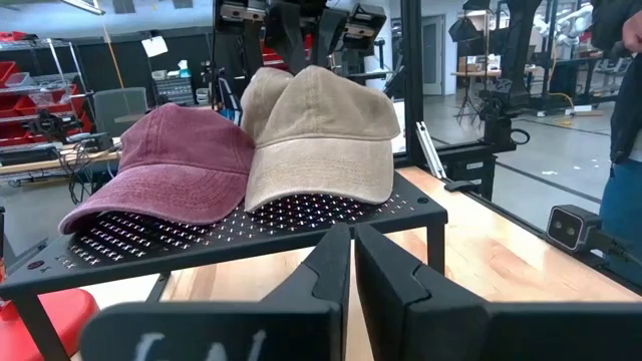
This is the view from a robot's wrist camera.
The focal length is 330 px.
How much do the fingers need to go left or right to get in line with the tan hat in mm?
8 to the left
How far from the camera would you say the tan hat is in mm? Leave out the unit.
298
